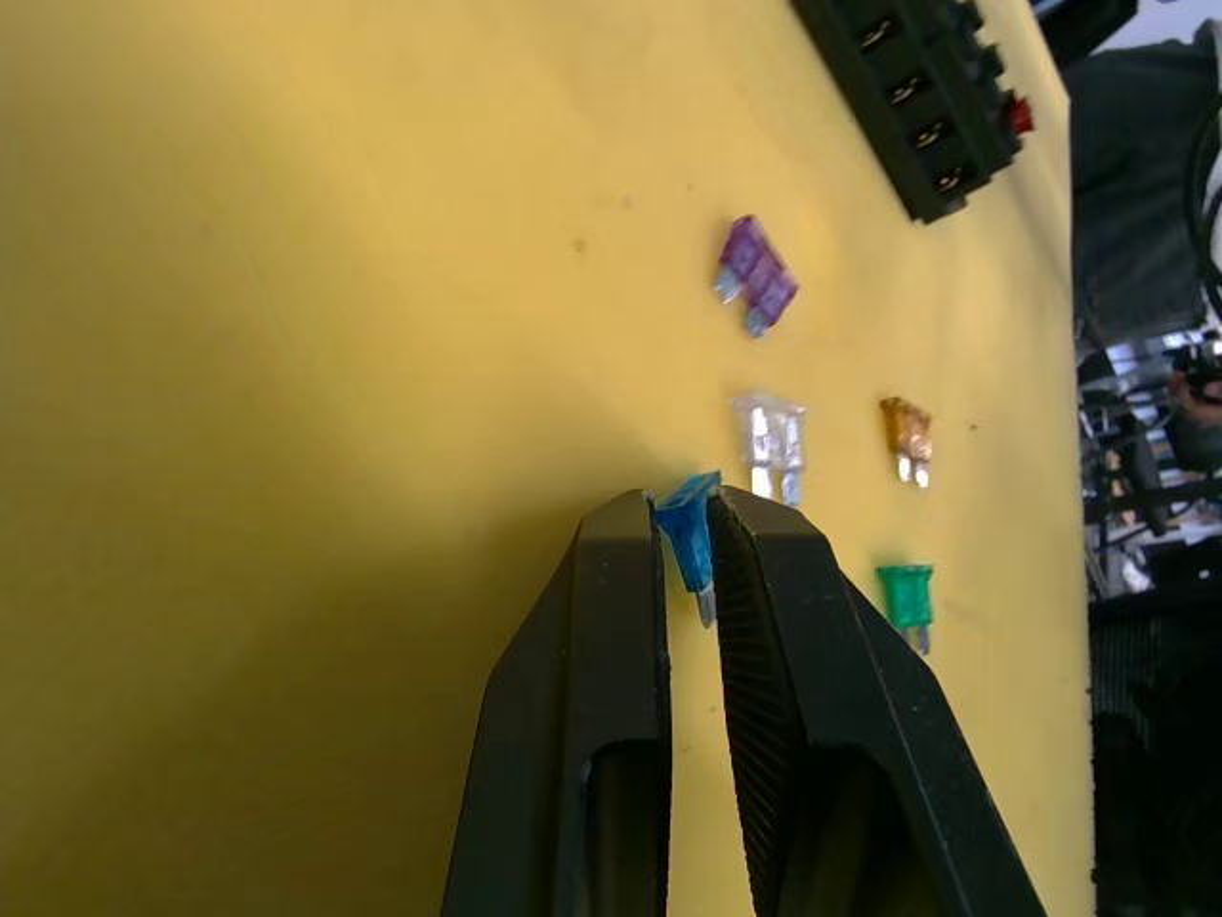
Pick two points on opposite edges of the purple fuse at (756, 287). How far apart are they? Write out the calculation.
Real span ≈ 1.8 cm
Opposite edges: (728, 241), (776, 319)
Span in the image = sqrt((776 - 728)^2 + (319 - 241)^2) = 92 px
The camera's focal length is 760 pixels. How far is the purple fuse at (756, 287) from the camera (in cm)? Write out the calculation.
Distance from the camera = focal length * real span / span in the image = 760 * 1.8 / 92 = 14.9 cm
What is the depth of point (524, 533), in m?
0.092
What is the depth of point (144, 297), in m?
0.069
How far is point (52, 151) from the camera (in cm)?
6.6
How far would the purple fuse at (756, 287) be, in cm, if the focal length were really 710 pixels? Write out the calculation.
Distance from the camera = focal length * real span / span in the image = 710 * 1.8 / 92 = 13.9 cm
